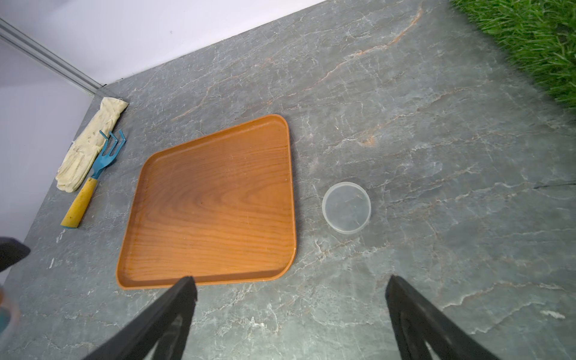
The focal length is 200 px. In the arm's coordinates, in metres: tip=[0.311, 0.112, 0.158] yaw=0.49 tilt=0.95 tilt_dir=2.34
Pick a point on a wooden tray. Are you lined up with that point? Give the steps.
Wooden tray: at (211, 228)
Where the gripper would land if it went straight down: (338, 282)
Offset right in the image ~ -0.179 m
Offset up in the image ~ 0.062 m
Image right, in the arm's axes = (cos(yaw), sin(yaw)) = (cos(0.49), sin(0.49)) = (0.882, 0.471)
Image up, in the arm's axes = (-sin(yaw), cos(yaw)) = (-0.471, 0.882)
Move = offset right * image right + offset up * image up = -0.179 * (0.882, 0.471) + 0.062 * (-0.471, 0.882) = (-0.187, -0.030) m
Goal = tip + move = (0.311, 0.112) + (-0.187, -0.030) = (0.124, 0.082) m
Length of the move = sqrt((-0.187)**2 + (-0.030)**2) = 0.189 m
Lined up (within 0.02 m)? 0.189 >= 0.02, so no
